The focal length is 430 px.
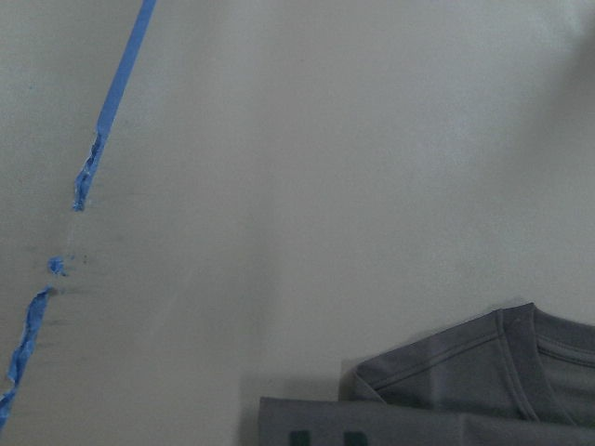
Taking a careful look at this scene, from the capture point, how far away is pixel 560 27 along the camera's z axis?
1.149 ft

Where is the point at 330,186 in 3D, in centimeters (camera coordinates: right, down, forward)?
(2.1, -2.6, 28.1)

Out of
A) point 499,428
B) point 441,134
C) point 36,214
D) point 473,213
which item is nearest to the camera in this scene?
point 499,428

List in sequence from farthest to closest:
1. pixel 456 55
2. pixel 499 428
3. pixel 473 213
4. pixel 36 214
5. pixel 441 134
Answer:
pixel 456 55
pixel 441 134
pixel 473 213
pixel 36 214
pixel 499 428

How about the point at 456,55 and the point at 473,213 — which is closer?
the point at 473,213

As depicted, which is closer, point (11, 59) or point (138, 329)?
point (138, 329)

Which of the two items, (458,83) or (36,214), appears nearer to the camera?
(36,214)

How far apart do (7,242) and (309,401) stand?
0.195 m

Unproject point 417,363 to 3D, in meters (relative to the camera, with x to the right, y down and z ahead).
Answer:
(0.068, 0.078, 0.243)

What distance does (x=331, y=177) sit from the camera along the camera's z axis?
0.284 meters

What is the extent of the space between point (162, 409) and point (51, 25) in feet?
0.908

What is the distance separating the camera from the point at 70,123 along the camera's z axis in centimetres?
28.3

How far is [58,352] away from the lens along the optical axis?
23.2 cm

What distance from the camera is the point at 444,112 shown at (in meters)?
0.310

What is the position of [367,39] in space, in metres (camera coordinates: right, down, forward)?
(0.053, -0.142, 0.329)

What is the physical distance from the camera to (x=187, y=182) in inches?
10.80

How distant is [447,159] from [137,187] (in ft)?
0.674

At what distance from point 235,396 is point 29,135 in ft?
0.689

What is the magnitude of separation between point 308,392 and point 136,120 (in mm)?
203

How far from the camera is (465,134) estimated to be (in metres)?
0.304

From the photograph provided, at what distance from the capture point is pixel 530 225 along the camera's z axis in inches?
11.09

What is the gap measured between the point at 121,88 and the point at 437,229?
9.11 inches

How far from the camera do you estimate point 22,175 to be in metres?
0.267
